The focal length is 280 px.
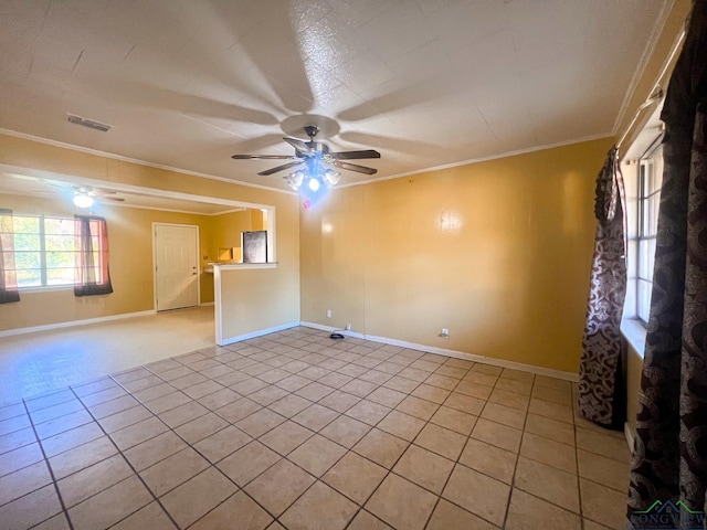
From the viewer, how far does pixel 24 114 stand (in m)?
2.27

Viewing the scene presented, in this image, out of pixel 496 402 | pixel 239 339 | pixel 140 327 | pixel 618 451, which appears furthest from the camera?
pixel 140 327

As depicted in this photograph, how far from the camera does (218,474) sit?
1.80 meters

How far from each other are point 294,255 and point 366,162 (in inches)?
95.3

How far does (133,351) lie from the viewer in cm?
405

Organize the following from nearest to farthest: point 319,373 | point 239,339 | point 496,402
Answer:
1. point 496,402
2. point 319,373
3. point 239,339

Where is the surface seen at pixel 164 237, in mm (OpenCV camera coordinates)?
(-4629, -661, 6840)

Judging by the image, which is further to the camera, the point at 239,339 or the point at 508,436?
the point at 239,339

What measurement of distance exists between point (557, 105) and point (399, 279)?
2640 millimetres

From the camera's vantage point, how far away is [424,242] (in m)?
3.94

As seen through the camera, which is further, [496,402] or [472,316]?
[472,316]

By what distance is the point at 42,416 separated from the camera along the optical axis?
2443mm

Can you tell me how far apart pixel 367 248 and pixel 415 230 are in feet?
2.87

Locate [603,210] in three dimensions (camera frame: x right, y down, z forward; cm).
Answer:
(197, -43, 220)

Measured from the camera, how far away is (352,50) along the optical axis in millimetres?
1628

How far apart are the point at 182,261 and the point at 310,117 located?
6.39 m

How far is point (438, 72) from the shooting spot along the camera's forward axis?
1.82 metres

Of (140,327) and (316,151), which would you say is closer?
(316,151)

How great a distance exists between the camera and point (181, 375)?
3.23 metres

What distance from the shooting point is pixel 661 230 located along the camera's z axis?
89 centimetres

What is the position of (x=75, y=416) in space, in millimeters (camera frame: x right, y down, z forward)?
(-2419, 1323, 2438)

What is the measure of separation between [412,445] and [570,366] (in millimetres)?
2173

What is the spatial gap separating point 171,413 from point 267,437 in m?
1.00
